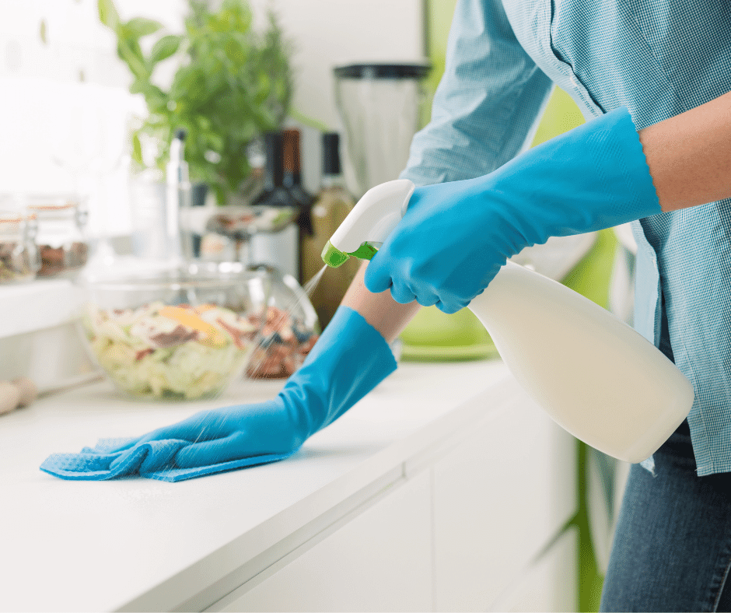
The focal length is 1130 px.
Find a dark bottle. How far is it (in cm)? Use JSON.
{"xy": [325, 229], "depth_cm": 139.7}
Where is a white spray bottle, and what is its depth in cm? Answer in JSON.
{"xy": [553, 344], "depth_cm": 84.5}
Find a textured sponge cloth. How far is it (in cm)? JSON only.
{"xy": [138, 462], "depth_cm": 86.8}
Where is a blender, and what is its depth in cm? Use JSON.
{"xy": [382, 160], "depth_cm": 154.0}
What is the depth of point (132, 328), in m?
1.082
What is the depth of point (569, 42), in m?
0.889
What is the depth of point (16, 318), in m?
1.139
